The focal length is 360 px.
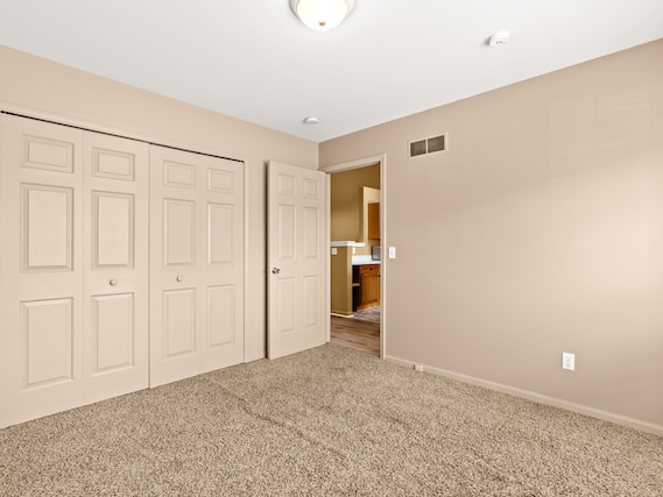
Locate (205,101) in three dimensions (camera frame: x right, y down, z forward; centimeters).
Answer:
(-115, -133, 319)

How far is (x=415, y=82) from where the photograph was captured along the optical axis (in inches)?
113

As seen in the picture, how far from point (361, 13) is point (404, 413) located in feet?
8.52

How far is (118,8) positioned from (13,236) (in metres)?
1.61

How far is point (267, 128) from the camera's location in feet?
12.7

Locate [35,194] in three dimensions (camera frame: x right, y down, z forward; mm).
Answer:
(-2043, -369, 2380)

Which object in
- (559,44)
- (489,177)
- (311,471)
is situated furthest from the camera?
(489,177)

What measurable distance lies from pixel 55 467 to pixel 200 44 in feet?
8.65

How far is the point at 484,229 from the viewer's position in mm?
3073

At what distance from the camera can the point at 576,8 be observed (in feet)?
6.65

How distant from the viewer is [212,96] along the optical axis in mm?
3071

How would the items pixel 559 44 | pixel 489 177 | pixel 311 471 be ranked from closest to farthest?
pixel 311 471 < pixel 559 44 < pixel 489 177

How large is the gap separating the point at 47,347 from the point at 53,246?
0.71 metres

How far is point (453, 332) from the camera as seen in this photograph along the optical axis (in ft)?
10.7

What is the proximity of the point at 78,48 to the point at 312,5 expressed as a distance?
1.64 metres

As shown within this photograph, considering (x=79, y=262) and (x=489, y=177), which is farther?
(x=489, y=177)

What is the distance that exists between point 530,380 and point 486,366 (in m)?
0.34

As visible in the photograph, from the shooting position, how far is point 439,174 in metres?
3.37

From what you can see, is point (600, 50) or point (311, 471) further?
point (600, 50)

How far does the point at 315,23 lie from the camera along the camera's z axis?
6.55ft

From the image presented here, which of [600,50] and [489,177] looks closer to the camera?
[600,50]

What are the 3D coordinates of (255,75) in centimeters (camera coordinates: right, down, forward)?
(-59, -134, 272)

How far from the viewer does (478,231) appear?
311 centimetres
